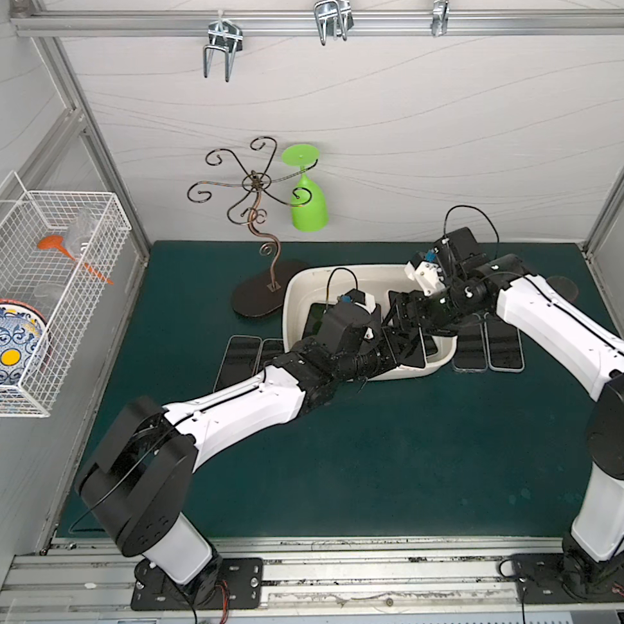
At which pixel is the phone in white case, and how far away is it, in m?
(473, 358), 1.013 m
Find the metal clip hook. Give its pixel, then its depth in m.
(334, 16), 0.783 m
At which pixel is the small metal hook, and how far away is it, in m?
(438, 22), 0.797 m
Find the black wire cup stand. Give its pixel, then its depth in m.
(260, 180), 0.917 m
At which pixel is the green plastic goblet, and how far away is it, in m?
(310, 209), 1.012 m
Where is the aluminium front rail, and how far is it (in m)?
(306, 578), 0.764 m
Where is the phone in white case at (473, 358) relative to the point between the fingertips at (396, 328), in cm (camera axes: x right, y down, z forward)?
17.8, 7.5, 14.0
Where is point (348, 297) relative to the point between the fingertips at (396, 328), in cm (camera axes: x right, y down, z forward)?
-8.9, -6.0, -7.7
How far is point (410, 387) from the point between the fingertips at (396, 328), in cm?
17.9
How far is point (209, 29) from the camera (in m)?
0.796
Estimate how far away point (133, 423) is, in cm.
46.4
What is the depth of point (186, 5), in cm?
82.5
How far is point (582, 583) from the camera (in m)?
0.665
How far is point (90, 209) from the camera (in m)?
0.804
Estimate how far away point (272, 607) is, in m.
0.733
